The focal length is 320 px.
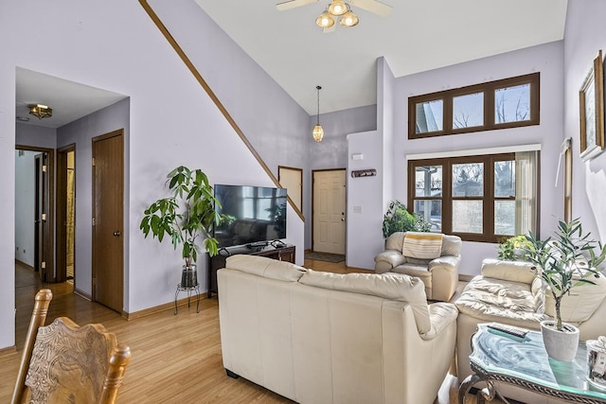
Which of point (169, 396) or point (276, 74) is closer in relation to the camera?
point (169, 396)

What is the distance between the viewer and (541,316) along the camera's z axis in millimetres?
2168

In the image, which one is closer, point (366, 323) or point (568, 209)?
point (366, 323)

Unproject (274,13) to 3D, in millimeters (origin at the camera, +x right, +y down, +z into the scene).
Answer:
(-467, -3045, 5133)

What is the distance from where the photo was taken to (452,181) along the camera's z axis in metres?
5.71

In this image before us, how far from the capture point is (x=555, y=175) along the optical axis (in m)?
4.77

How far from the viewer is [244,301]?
2121 millimetres

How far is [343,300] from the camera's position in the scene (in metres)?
1.69

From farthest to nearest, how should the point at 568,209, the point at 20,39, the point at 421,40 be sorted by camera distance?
the point at 421,40, the point at 568,209, the point at 20,39

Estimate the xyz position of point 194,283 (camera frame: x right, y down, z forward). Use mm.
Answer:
(-1271, 955, 3725)

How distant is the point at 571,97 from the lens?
152 inches

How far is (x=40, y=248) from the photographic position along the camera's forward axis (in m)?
4.98

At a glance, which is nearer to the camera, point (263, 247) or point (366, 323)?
point (366, 323)

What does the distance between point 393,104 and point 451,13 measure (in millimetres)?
1875

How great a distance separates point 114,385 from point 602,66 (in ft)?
10.9

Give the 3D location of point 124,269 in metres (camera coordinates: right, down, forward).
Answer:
(-1.96, 0.74, 3.48)

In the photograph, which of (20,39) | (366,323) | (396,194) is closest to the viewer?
(366,323)

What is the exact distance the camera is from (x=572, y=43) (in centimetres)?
378

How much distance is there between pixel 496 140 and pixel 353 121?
3.01m

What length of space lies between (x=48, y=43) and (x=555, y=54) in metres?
6.39

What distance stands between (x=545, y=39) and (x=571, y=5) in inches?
42.1

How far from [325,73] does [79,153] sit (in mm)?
4473

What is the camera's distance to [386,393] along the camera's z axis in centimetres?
160
